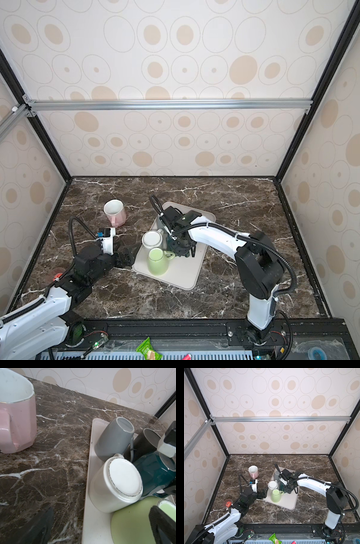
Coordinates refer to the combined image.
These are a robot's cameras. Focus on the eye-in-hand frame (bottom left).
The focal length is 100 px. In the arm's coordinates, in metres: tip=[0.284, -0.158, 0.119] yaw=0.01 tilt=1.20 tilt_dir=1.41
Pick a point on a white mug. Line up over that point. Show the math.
White mug: at (121, 477)
Going straight down, the gripper lands at: (74, 528)
Gap right in the picture ≈ 0.052 m
Gap up in the picture ≈ 0.059 m
Picture right, in the arm's axes = (cos(yaw), sin(yaw)) = (cos(0.01), sin(0.01)) = (1.000, 0.010)
Picture up, in the arm's axes = (-sin(yaw), cos(yaw)) = (-0.010, 1.000)
Move = gap right × picture right + gap up × picture up = 0.052 × (1.000, 0.010) + 0.059 × (-0.010, 1.000) = (0.051, 0.060) m
Goal = tip + move = (0.284, -0.158) + (0.051, 0.060) = (0.335, -0.098) m
Distance to move = √(0.051² + 0.060²) = 0.079 m
Lined up already (within 0.02 m)? 0.079 ≥ 0.02, so no
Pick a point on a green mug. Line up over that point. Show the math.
Green mug: at (132, 520)
Going straight down, the gripper lands at: (74, 528)
Gap right in the picture ≈ 0.076 m
Gap up in the picture ≈ 0.006 m
Picture right, in the arm's axes = (cos(yaw), sin(yaw)) = (cos(0.01), sin(0.01)) = (1.000, 0.010)
Picture up, in the arm's axes = (-sin(yaw), cos(yaw)) = (-0.010, 1.000)
Move = gap right × picture right + gap up × picture up = 0.076 × (1.000, 0.010) + 0.006 × (-0.010, 1.000) = (0.076, 0.007) m
Goal = tip + move = (0.284, -0.158) + (0.076, 0.007) = (0.360, -0.151) m
Distance to move = √(0.076² + 0.007²) = 0.076 m
Lined up already (within 0.02 m)? 0.076 ≥ 0.02, so no
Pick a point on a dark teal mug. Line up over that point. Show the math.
Dark teal mug: at (153, 473)
Going straight down, the gripper lands at: (74, 528)
Gap right in the picture ≈ 0.130 m
Gap up in the picture ≈ 0.084 m
Picture right, in the arm's axes = (cos(yaw), sin(yaw)) = (cos(0.01), sin(0.01)) = (1.000, 0.010)
Picture up, in the arm's axes = (-sin(yaw), cos(yaw)) = (-0.010, 1.000)
Move = gap right × picture right + gap up × picture up = 0.130 × (1.000, 0.010) + 0.084 × (-0.010, 1.000) = (0.129, 0.085) m
Goal = tip + move = (0.284, -0.158) + (0.129, 0.085) = (0.413, -0.073) m
Distance to move = √(0.129² + 0.085²) = 0.154 m
Lined up already (within 0.02 m)? 0.154 ≥ 0.02, so no
